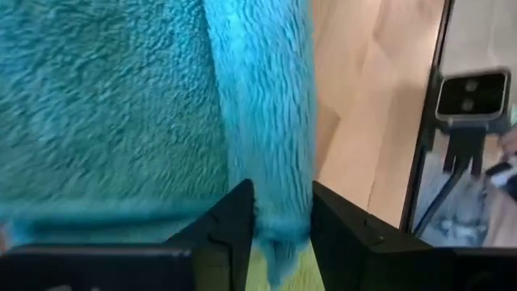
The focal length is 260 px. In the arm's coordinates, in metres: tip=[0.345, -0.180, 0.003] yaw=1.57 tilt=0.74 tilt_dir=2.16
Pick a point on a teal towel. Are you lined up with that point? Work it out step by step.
Teal towel: at (158, 94)
Going straight down, the gripper lands at: (256, 188)
Gap right in the image: about -0.046 m
Gap up in the image: about 0.039 m
Image right, in the arm's axes = (cos(yaw), sin(yaw)) = (cos(1.57), sin(1.57)) = (0.001, 1.000)
Image up, in the arm's axes = (-sin(yaw), cos(yaw)) = (-1.000, 0.001)
Move = gap right * image right + gap up * image up = -0.046 * (0.001, 1.000) + 0.039 * (-1.000, 0.001) = (-0.039, -0.046) m
Target = tip + move = (0.345, -0.180) + (-0.039, -0.046) = (0.306, -0.226) m
Length of the move = sqrt((-0.039)^2 + (-0.046)^2) = 0.060 m
Lined up (within 0.02 m)? 0.060 >= 0.02, so no
